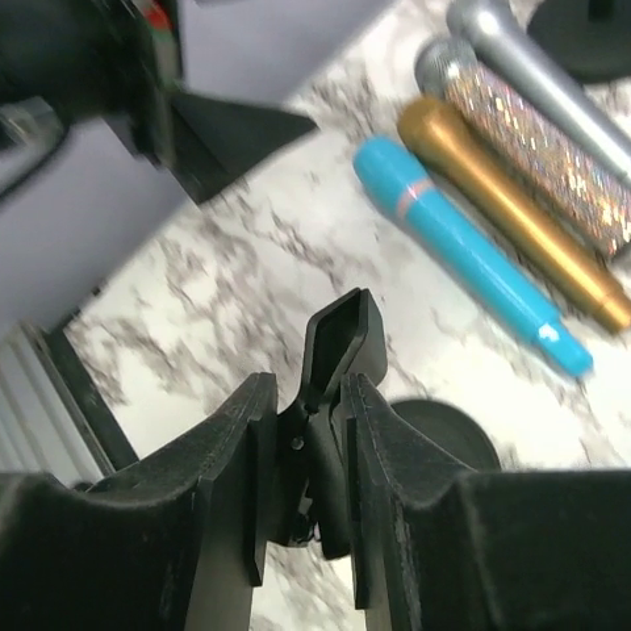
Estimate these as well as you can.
**How far away from the fingertips is the gold mic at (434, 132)?**
299 mm.

**How much do the fingers need to go left or right to get in line with the microphone at (600, 209)?**
Right 184 mm.

**Sideways adjustment for the clip stand at (604, 40)?**
Right 220 mm.

**How far does the hand have to reach forward to get level with the microphone at (600, 209)?**
188 mm.

**How far must the jaws travel forward to reach the level of the clip stand at (604, 40)?**
336 mm.

